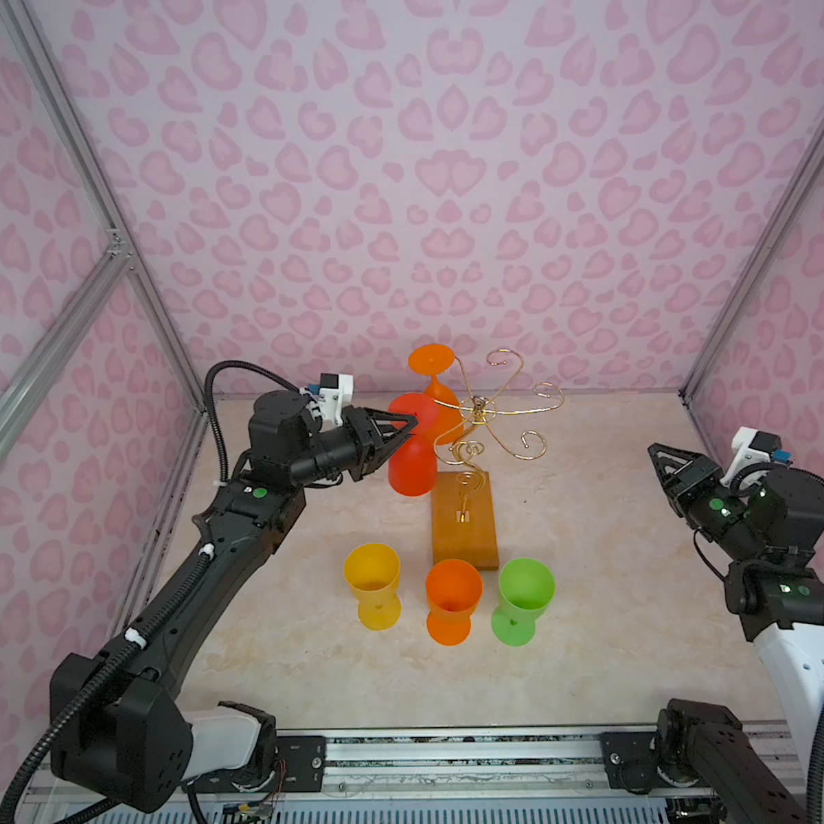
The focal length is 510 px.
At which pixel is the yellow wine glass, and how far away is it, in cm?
(373, 570), 83.3 cm
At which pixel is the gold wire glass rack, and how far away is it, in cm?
(481, 409), 76.5 cm
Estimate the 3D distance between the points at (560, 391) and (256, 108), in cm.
84.9
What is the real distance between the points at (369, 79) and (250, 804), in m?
1.069
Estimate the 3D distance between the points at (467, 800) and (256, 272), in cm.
97.2
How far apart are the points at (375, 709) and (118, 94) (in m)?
1.025
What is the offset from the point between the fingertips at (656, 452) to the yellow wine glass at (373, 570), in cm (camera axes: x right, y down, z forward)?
-41.2, 19.4, 10.1
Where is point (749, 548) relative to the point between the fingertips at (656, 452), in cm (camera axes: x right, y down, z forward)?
3.4, 10.5, -15.3
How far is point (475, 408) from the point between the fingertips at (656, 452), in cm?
26.3
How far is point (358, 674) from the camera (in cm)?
83.5
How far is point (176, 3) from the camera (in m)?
0.711
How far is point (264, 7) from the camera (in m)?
0.721
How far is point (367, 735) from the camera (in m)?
0.781
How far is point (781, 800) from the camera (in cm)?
51.7
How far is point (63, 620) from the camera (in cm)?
81.6
